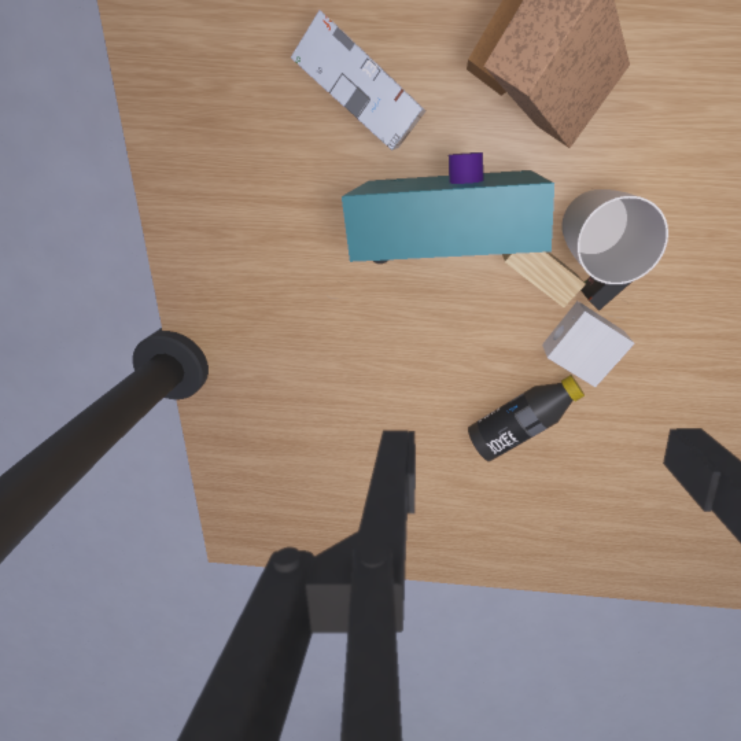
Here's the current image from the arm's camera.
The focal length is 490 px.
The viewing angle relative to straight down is 28°.
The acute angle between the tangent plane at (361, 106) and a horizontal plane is 0°.
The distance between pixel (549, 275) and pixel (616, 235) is 88 millimeters.
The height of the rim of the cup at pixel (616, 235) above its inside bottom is 96 millimeters.
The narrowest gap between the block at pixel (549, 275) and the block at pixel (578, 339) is 22 millimeters.
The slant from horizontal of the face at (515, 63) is 29°.
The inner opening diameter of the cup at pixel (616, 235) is 74 millimeters.
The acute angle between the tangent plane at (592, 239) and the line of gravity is 90°.
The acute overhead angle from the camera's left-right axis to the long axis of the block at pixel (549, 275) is 33°.
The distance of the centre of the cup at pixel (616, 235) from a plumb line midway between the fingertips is 124 millimeters.
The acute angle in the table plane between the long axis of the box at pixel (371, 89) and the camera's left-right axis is 38°.
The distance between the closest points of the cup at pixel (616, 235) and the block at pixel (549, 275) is 14 millimeters.
